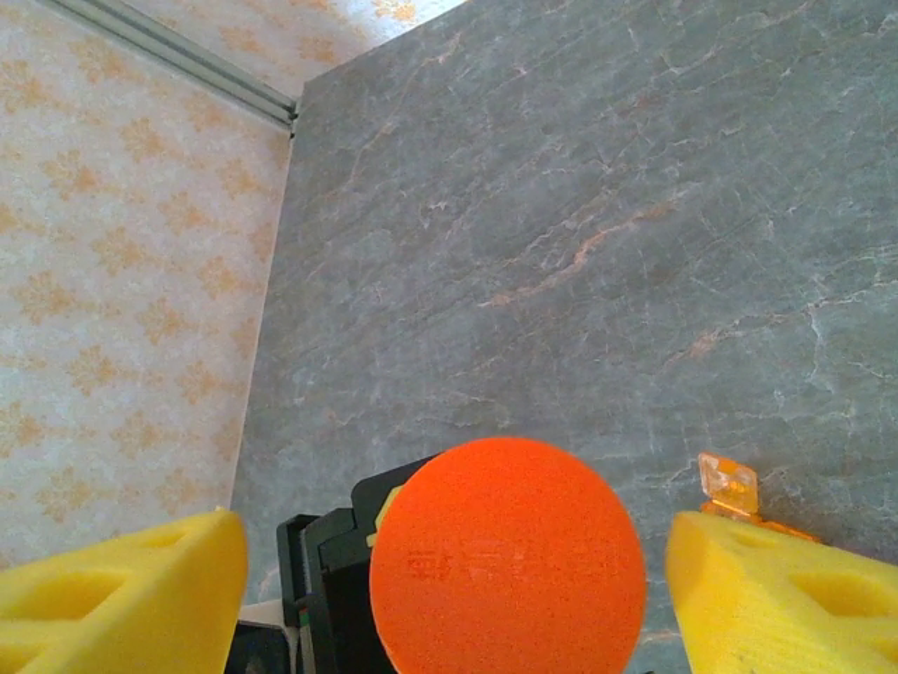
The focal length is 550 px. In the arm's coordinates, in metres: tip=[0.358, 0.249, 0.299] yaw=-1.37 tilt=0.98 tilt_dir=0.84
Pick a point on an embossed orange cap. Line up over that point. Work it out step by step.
Embossed orange cap: pixel (510, 572)
Going straight down, the gripper lands at: (478, 536)
Offset right in the picture ~ 0.005 m
Offset up in the picture ~ -0.006 m
Picture right, in the arm's axes = (cos(yaw), sin(yaw)) = (cos(-1.37), sin(-1.37)) = (0.199, -0.980)
Picture up, in the arm's axes = (-sin(yaw), cos(yaw)) = (0.980, 0.199)
Move = offset right * picture right + offset up * picture up = 0.005 * (0.199, -0.980) + (-0.006) * (0.980, 0.199) = (-0.005, -0.006) m
Target = tip + move = (0.358, 0.249) + (-0.005, -0.006) = (0.353, 0.243) m
Length of the move = sqrt((-0.005)**2 + (-0.006)**2) = 0.008 m
Already lined up (within 0.02 m)? 0.008 < 0.02, so yes
